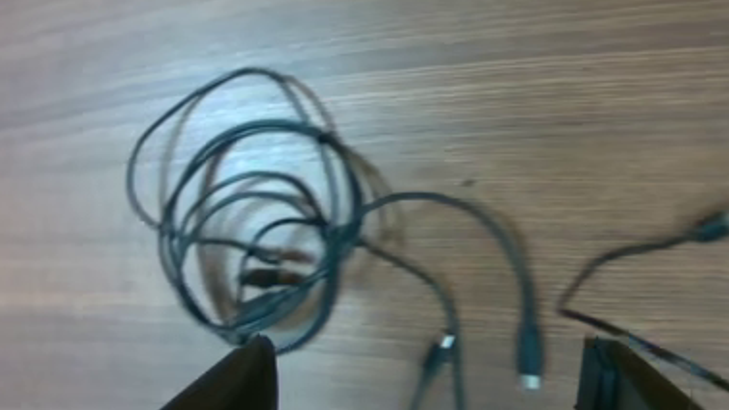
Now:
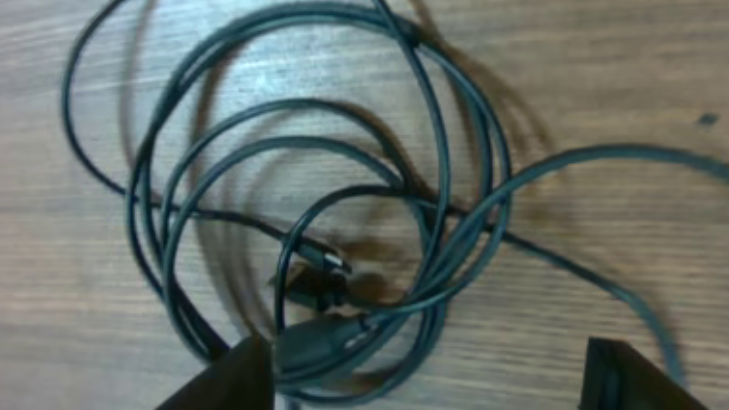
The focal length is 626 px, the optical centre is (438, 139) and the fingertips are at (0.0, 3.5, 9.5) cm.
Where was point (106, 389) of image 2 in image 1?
[132, 357]
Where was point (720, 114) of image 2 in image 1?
[474, 180]
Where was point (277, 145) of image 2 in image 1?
[247, 196]
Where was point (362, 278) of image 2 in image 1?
[289, 275]
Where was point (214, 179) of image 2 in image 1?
[210, 215]
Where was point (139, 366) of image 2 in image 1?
[156, 340]
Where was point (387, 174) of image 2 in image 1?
[307, 213]
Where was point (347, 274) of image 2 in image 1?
[280, 271]
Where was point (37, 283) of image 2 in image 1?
[95, 288]
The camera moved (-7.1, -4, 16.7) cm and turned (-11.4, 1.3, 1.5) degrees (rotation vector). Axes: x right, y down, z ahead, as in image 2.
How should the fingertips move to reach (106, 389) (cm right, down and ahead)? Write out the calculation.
In image 1: (132, 357)
Lens distortion: small
Without the rotation = (132, 357) rotated by (11.4, -1.3, -1.5) degrees = (134, 234)
Parallax in y = 234 - 389 = -155 px
Pixels from centre = 234 - 139 = 95 px
Depth = (focal length * move down - pixels from centre * move ahead) / parallax = (626 * (-4) - 95 * 16.7) / (-155) = (-2504 - 1586.5) / (-155) = -4090.5 / (-155) = 26.4 cm
Right of the camera ~ -14.1 cm
Down from the camera ~ 10.7 cm
Offset = (right, down, depth) - fingertips = (-14.1, 10.7, 26.4) - (0.0, 3.5, 9.5) = (-14.1, 7.2, 16.9) cm
If I closed now, would that point be between the fingertips? no
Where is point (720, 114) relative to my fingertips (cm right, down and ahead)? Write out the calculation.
In image 1: (474, 180)
Lens distortion: small
Without the rotation = (474, 180) rotated by (11.4, -1.3, -1.5) degrees = (459, 54)
Parallax in x = 459 - 720 = -261 px
Pixels from centre = 459 - 438 = 21 px
Depth = (focal length * move right - pixels from centre * move ahead) / parallax = (626 * (-7.1) - 21 * 16.7) / (-261) = (-4444.6 - 350.7) / (-261) = -4795.3 / (-261) = 18.4 cm
Right of the camera = (x - centre x) * depth / focal length = (720 - 438) * 18.4 / 626 = 8.3 cm
Down from the camera = (y - centre y) * depth / focal length = (114 - 139) * 18.4 / 626 = -0.7 cm
Offset = (right, down, depth) - fingertips = (8.3, -0.7, 18.4) - (0.0, 3.5, 9.5) = (8.3, -4.2, 8.9) cm
If I closed now, would that point be between the fingertips? no
